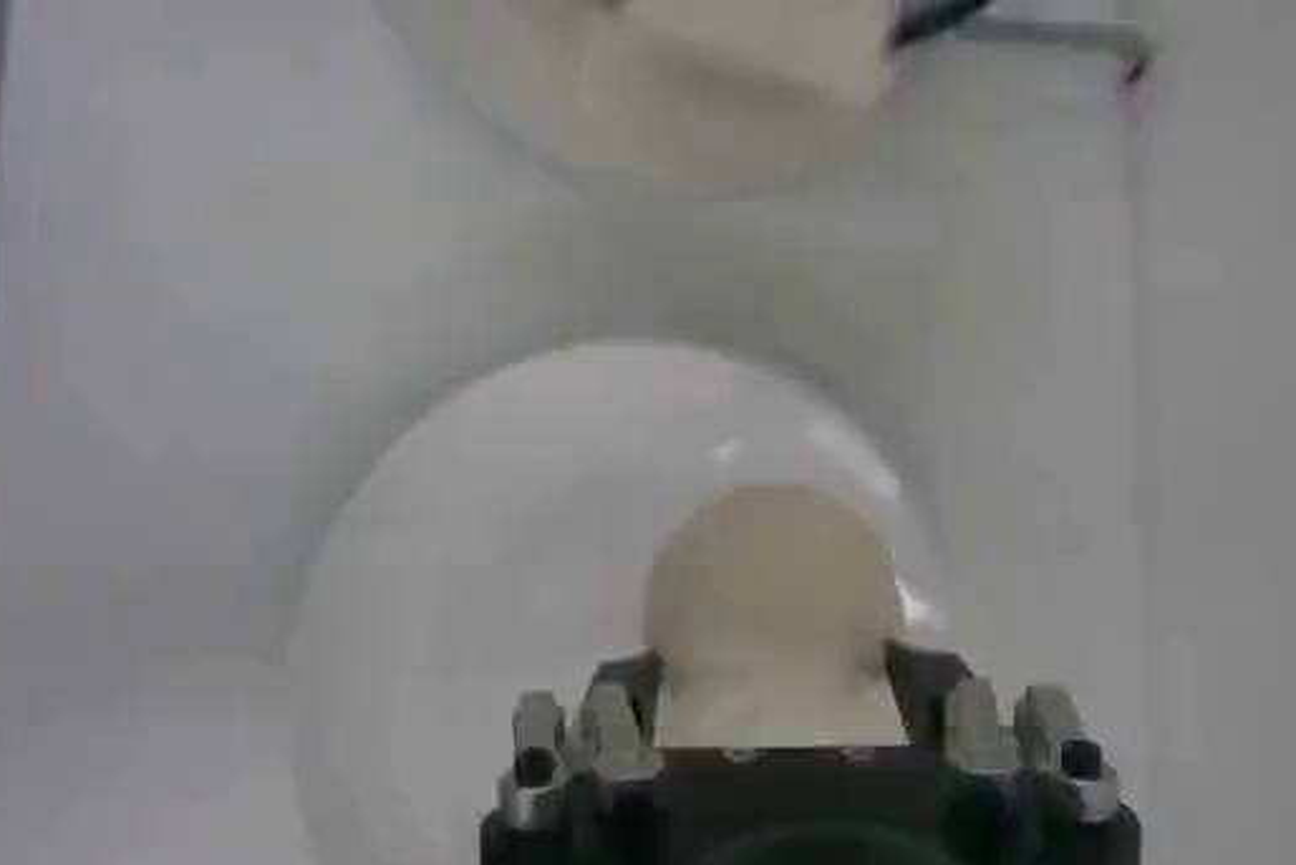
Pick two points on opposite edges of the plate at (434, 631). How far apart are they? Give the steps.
True size ≈ 28.4 cm
Edge pixels: (297, 772), (834, 408)
Apparent size = sqrt((834 - 297)^2 + (772 - 408)^2) = 649 px
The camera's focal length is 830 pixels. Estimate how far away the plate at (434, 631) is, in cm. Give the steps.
Distance from the camera = focal length * true size / apparent size = 830 * 28.4 / 649 = 36.3 cm
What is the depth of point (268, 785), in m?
0.323
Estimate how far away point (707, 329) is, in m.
0.397
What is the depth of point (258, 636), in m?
0.326
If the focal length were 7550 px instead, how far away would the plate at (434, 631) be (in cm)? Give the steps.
Distance from the camera = focal length * true size / apparent size = 7550 * 28.4 / 649 = 330.4 cm
